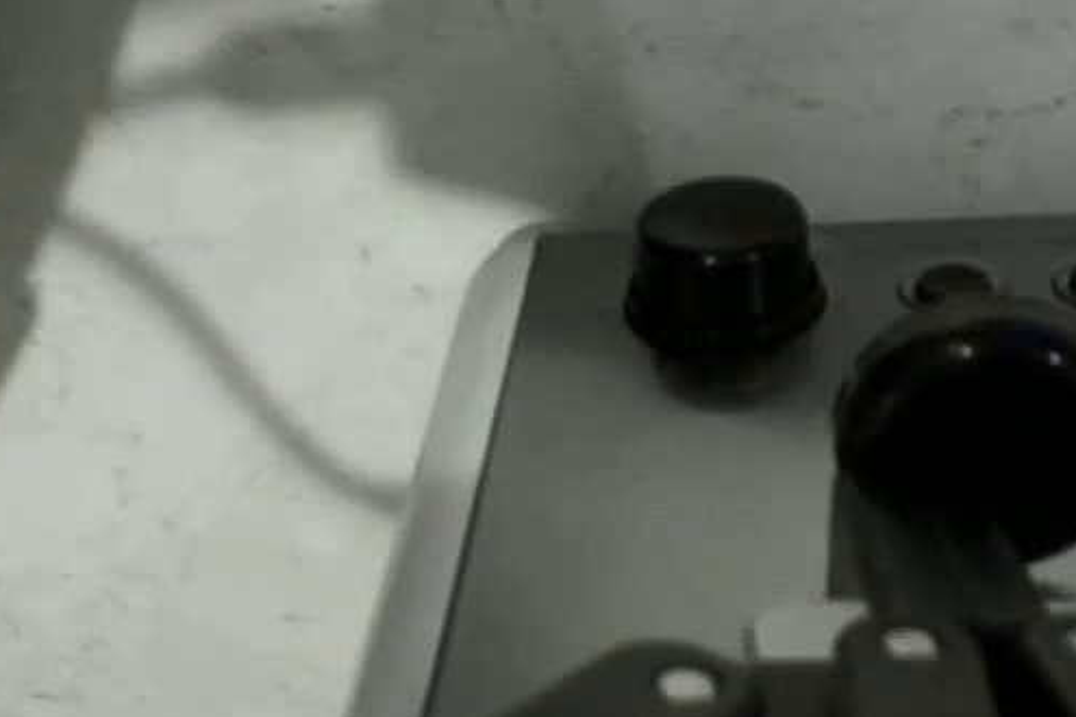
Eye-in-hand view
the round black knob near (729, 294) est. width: 1 in.
